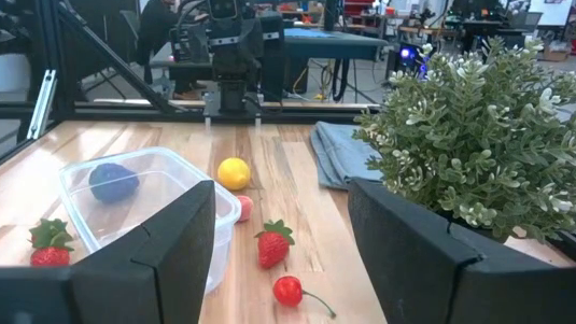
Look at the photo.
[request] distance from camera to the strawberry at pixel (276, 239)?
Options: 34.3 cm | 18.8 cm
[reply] 34.3 cm
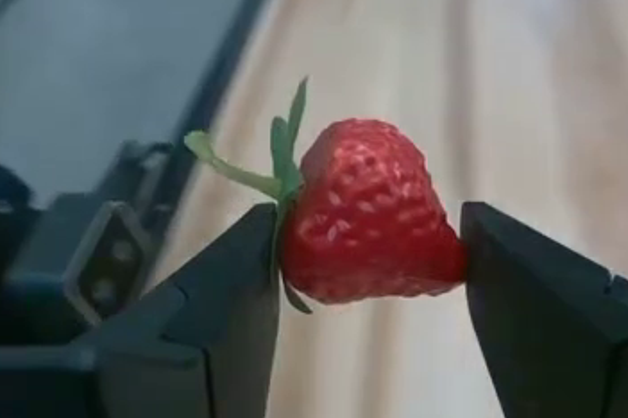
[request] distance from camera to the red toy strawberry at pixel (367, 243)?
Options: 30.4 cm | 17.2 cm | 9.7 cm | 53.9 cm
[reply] 9.7 cm
